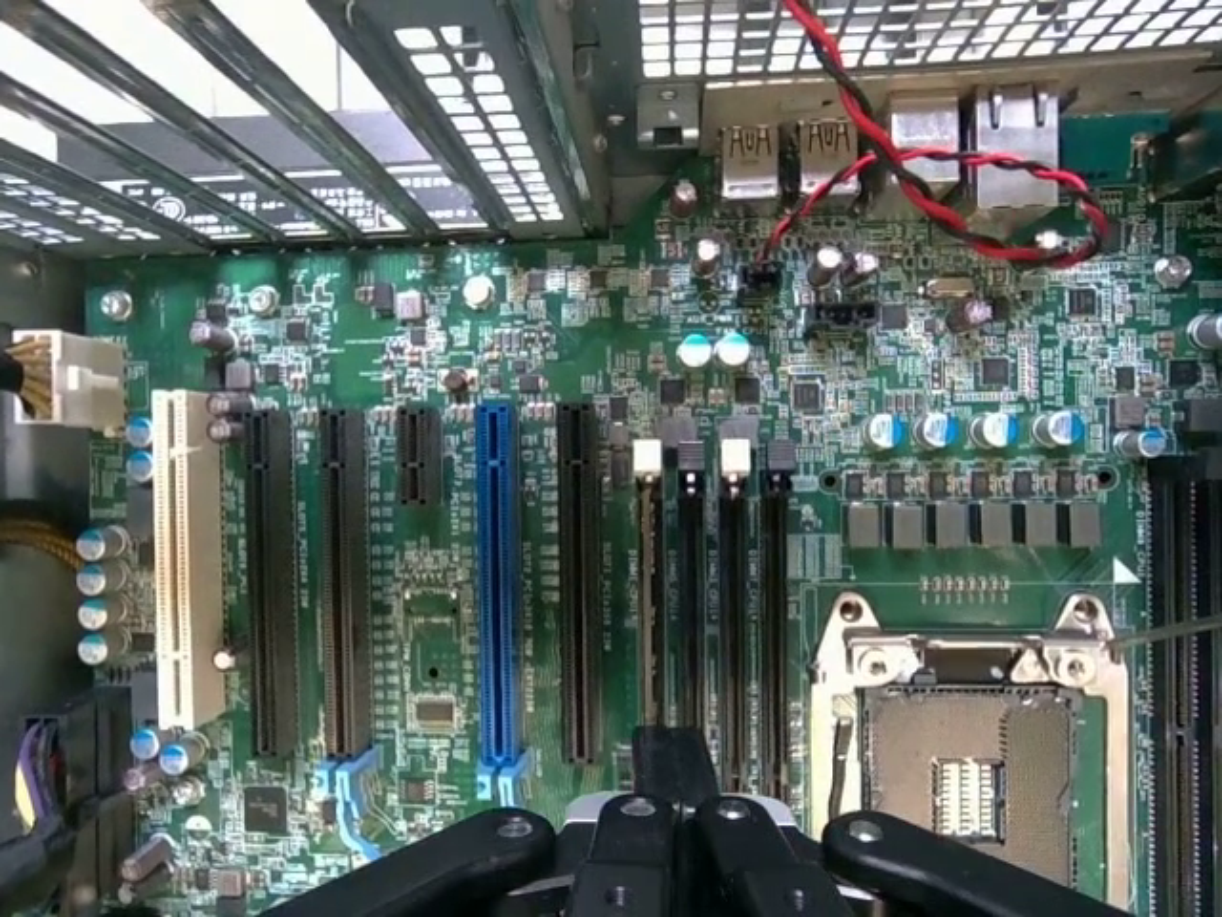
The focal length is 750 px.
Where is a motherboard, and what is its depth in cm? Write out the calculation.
Pixel: (472, 511)
Edges: (93, 519), (1209, 515)
Apparent size = sqrt((1209 - 93)**2 + (519 - 515)**2) = 1116 px
Physical size ~ 28.6 cm
Distance = focal length * physical size / apparent size = 750 * 28.6 / 1116 = 19.2 cm
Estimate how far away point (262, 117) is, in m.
0.13
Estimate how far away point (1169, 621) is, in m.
0.18
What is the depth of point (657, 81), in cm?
15.7
